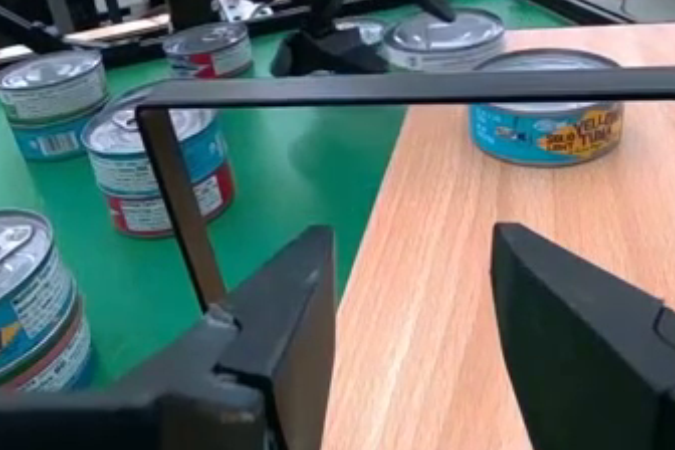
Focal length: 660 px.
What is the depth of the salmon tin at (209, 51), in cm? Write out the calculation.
Real size ≈ 8.3 cm
Edges: (166, 56), (250, 47)
Size in pixels = √((250 - 166)² + (56 - 47)²) = 84 px
Depth = focal length · real size / size in pixels = 660 · 8.3 / 84 = 65.2 cm
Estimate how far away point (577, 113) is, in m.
0.322
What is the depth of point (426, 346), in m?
0.242
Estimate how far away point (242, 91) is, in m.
0.130
